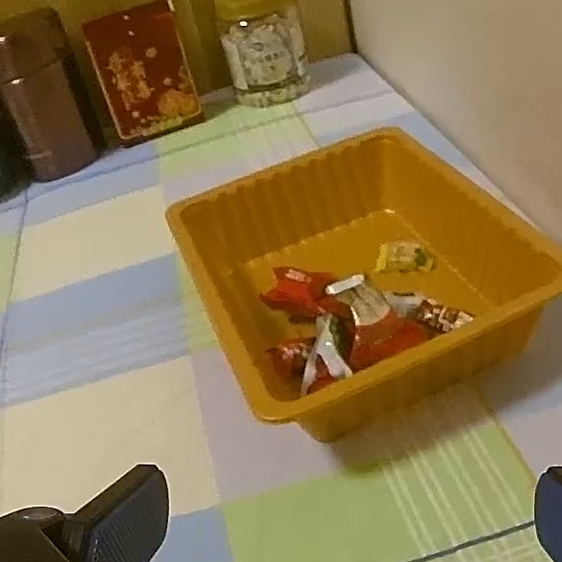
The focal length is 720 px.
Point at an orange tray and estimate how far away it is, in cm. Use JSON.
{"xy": [318, 211], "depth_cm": 60.7}
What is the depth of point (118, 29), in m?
0.743
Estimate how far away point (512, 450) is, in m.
0.408
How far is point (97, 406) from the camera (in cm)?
50.0
